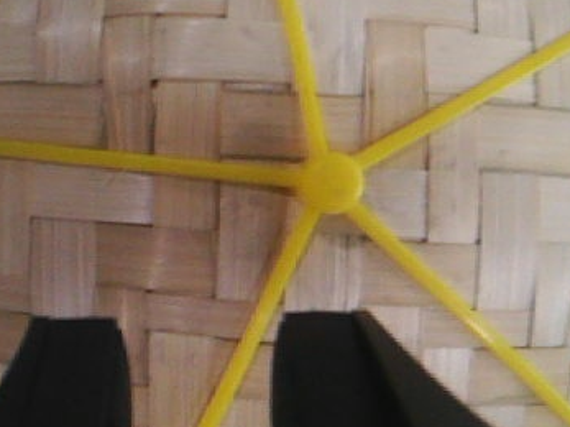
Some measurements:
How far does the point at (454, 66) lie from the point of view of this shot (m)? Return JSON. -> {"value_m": 0.201}
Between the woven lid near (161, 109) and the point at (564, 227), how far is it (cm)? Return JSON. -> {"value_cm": 10.2}
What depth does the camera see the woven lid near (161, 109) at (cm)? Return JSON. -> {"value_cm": 19.3}
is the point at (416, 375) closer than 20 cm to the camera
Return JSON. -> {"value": true}
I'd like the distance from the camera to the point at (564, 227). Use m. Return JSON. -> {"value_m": 0.209}
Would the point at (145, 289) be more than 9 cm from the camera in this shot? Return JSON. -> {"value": true}
